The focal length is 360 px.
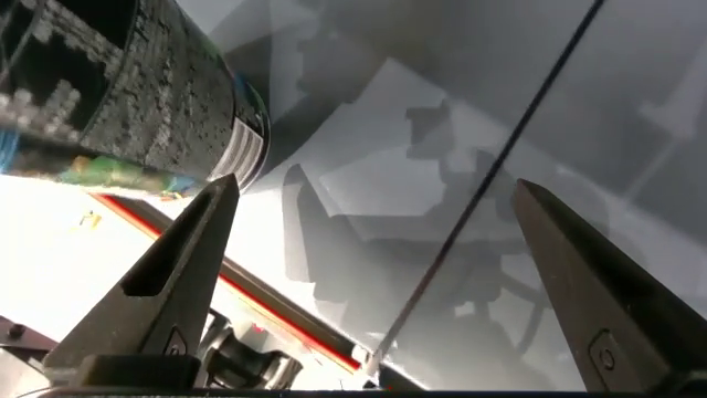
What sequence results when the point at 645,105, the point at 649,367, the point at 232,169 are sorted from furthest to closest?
the point at 645,105 > the point at 232,169 > the point at 649,367

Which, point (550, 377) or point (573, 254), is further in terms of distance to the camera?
point (550, 377)

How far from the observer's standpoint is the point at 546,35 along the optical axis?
0.19 metres

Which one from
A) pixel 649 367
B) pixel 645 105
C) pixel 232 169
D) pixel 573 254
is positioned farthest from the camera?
pixel 645 105

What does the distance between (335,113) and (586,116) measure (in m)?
0.13

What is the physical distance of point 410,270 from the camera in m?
0.18

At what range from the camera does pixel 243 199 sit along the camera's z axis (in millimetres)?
183

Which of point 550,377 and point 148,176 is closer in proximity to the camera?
point 148,176

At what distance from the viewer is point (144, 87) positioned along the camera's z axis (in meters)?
0.08

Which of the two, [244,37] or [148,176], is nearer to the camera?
[148,176]

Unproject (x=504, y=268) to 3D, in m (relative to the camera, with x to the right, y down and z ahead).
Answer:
(0.075, 0.035, 0.178)

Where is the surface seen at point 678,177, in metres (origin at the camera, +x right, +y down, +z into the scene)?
(0.167, -0.010, 0.184)

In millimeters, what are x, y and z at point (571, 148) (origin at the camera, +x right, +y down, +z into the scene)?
(113, -25, 186)

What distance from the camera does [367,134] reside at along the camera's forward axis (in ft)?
0.61

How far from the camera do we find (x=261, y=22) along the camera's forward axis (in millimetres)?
193

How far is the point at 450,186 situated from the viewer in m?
0.18

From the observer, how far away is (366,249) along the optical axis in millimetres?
179

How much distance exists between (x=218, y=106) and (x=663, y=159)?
0.707 ft

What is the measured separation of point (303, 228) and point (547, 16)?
173 millimetres

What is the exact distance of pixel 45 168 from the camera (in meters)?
0.07

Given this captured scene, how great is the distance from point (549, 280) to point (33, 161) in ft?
0.41

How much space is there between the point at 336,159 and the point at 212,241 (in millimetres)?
96

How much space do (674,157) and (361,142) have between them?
161 millimetres
